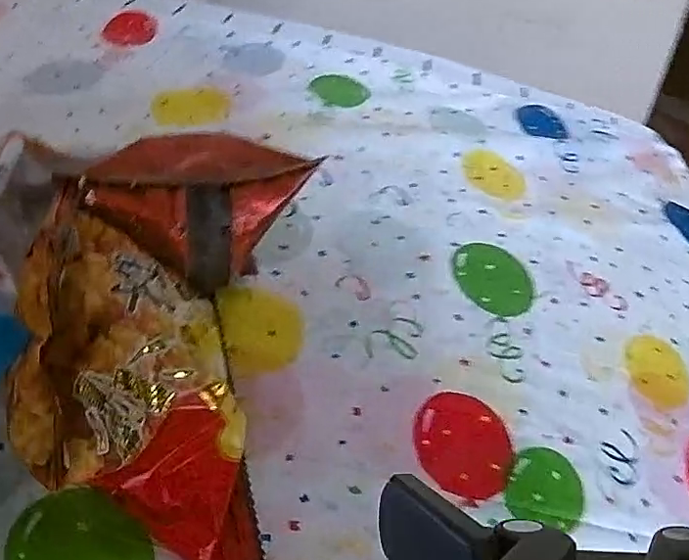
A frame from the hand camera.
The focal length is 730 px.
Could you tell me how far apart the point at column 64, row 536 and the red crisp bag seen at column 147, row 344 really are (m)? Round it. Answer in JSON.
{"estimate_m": 0.07}
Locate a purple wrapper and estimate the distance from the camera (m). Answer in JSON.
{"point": null, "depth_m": null}
